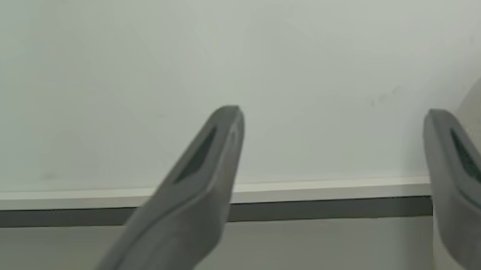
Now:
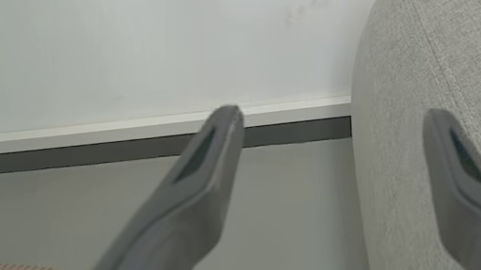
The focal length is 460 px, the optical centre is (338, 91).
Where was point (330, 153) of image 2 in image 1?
[407, 229]
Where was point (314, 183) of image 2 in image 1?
[387, 259]
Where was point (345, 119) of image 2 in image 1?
[425, 199]
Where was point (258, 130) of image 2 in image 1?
[333, 203]
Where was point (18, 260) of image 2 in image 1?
out of view
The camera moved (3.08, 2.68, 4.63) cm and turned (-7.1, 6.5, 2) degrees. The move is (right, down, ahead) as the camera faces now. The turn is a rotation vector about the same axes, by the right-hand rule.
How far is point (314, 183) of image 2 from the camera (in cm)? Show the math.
Match in image 1: (387, 259)
Lens distortion: small
Corrected for the turn = (387, 259) rotated by (7.1, -6.5, -2) degrees = (338, 195)
Shift in x = 338 − 314 = 24 px
Pixels from centre = 338 − 338 = 0 px
Depth = (focal length × move right − pixels from centre × move ahead) ÷ shift = (460 × 3.08 − 0 × 4.63) ÷ 24 = (1416.8 − 0) ÷ 24 = 1416.8 ÷ 24 = 59.0 cm
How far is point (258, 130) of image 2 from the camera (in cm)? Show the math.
Match in image 1: (333, 203)
Lens distortion: small
Corrected for the turn = (333, 203) rotated by (7.1, -6.5, -2) degrees = (284, 146)
Shift in x = 284 − 258 = 26 px
Pixels from centre = 284 − 338 = -54 px
Depth = (focal length × move right − pixels from centre × move ahead) ÷ shift = (460 × 3.08 − (-54) × 4.63) ÷ 26 = (1416.8 − (-250.02)) ÷ 26 = 1666.82 ÷ 26 = 64.1 cm
